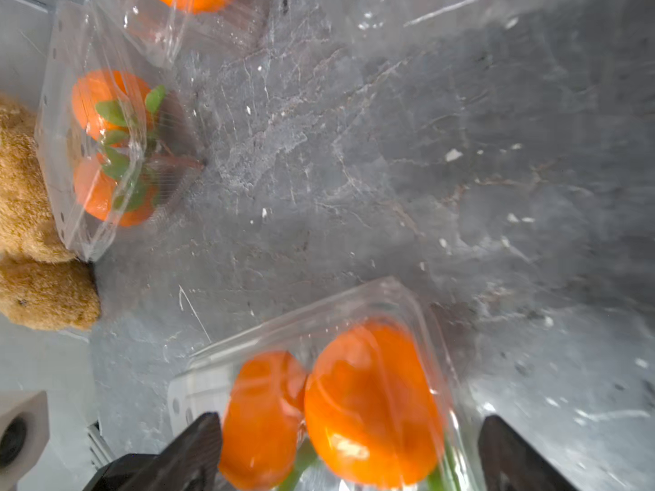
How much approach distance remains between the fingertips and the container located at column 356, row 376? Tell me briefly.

Still 0.031 metres.

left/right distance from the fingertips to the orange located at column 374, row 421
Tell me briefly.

Probably 0.007 metres to the right.

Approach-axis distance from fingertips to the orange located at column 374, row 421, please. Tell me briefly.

About 0.017 metres along the axis.

